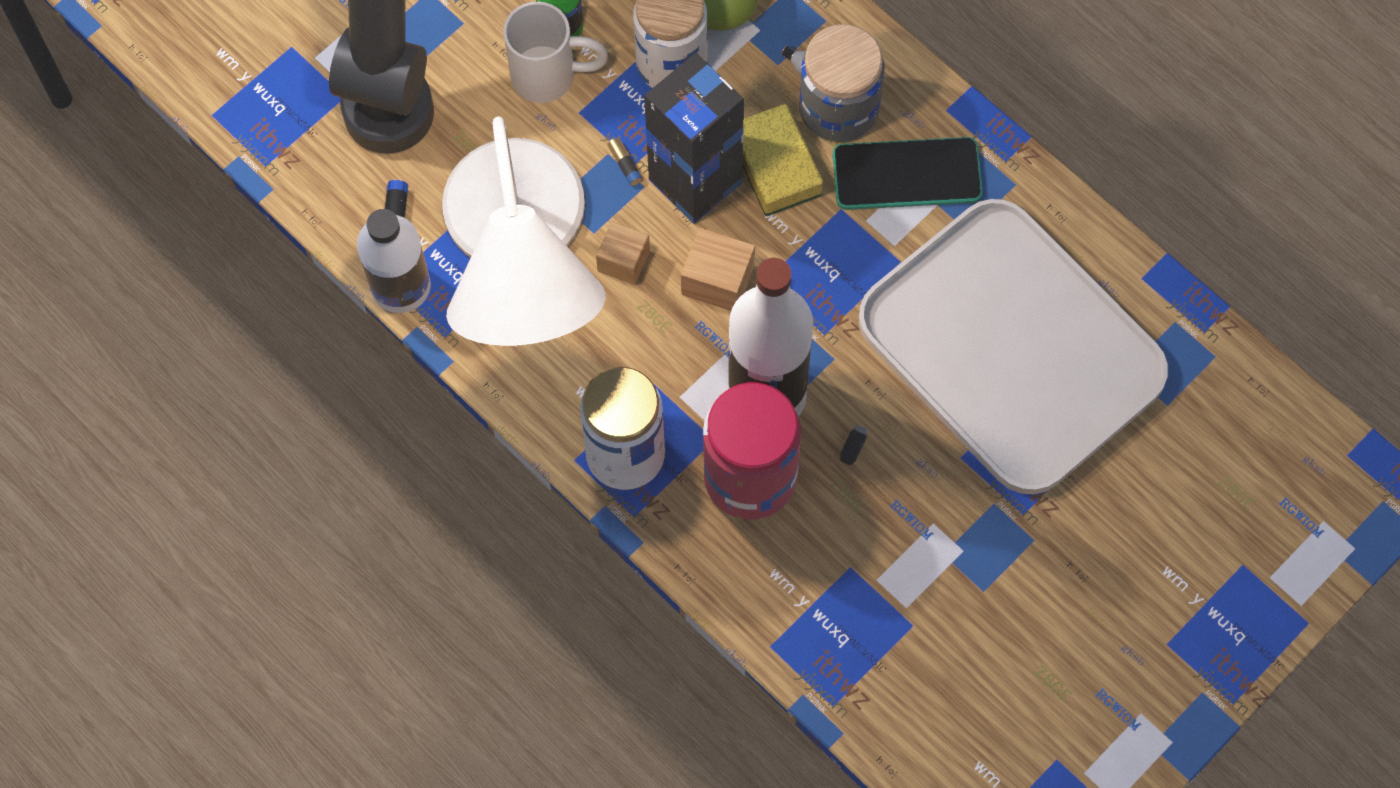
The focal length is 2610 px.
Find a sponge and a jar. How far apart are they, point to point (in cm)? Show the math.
Sponge: pixel (778, 161), depth ≈ 258.5 cm
Jar: pixel (841, 83), depth ≈ 253.2 cm
Difference in the image plane ≈ 9.3 cm
Depth difference = 258.5 - 253.2 = 5.3 cm
Straight-line distance = √(difference in the image plane² + depth difference²) = √(9.3² + 5.3²) = 10.7 cm
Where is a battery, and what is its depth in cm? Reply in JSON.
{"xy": [624, 161], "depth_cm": 260.8}
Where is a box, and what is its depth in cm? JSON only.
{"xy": [694, 137], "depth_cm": 242.3}
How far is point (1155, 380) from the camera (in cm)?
253.5
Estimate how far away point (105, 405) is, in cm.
334.0
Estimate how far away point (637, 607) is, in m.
3.243
